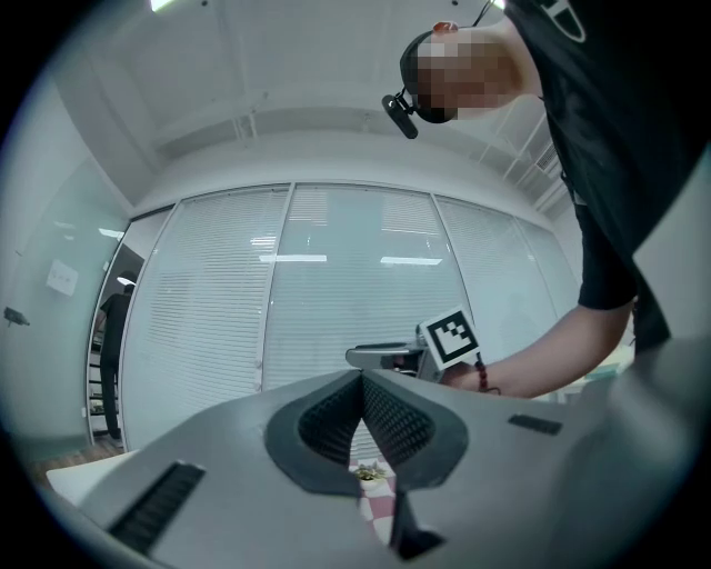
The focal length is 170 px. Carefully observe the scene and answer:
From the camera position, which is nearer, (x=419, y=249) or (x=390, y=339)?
(x=390, y=339)

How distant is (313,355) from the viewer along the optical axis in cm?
69.7

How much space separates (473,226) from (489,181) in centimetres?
107.9

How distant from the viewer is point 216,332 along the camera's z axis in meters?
0.67

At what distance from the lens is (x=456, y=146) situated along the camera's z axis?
1579mm

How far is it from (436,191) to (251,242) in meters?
1.42

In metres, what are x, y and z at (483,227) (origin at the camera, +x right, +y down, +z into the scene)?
(1.057, -0.489, 1.165)

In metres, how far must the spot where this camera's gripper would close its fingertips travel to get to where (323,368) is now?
0.67

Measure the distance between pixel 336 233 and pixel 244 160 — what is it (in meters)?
1.30

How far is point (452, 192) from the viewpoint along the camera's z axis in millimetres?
1255

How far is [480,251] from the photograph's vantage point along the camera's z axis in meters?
1.05

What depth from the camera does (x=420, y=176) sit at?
1282 mm

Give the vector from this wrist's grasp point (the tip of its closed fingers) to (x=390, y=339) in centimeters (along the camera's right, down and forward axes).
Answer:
(14.7, 20.0, 64.6)

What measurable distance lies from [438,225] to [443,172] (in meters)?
0.81

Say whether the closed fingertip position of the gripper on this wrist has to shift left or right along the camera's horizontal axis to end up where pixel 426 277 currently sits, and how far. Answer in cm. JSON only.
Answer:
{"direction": "right", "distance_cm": 38.0}

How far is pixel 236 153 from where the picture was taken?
123.5 cm

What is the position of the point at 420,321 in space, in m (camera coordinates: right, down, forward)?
(0.317, 0.183, 0.803)

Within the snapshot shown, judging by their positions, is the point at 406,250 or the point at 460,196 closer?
the point at 406,250

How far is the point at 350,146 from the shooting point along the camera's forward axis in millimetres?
1377

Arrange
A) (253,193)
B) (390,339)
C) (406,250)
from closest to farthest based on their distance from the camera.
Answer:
(390,339)
(406,250)
(253,193)

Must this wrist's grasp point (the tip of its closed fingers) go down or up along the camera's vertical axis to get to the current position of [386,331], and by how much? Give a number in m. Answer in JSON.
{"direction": "down", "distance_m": 0.165}

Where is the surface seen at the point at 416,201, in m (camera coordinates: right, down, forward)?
(0.443, -0.636, 1.150)

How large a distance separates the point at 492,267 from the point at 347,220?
3.520ft

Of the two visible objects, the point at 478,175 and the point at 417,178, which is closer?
the point at 417,178

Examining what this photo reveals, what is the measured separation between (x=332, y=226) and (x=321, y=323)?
1.909ft

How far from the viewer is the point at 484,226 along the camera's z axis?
3.856 feet

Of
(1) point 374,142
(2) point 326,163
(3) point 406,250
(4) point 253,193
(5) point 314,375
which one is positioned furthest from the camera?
(1) point 374,142
